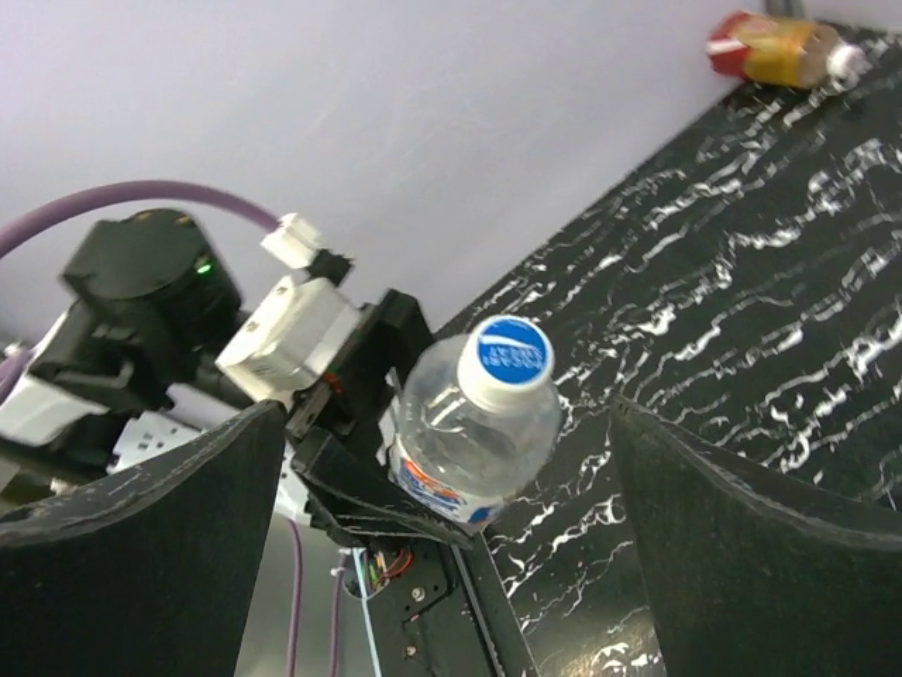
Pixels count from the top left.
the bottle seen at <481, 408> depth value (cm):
19.9
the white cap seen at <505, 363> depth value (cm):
18.6
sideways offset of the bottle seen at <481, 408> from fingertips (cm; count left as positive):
-1.1
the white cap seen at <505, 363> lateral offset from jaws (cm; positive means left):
-1.8
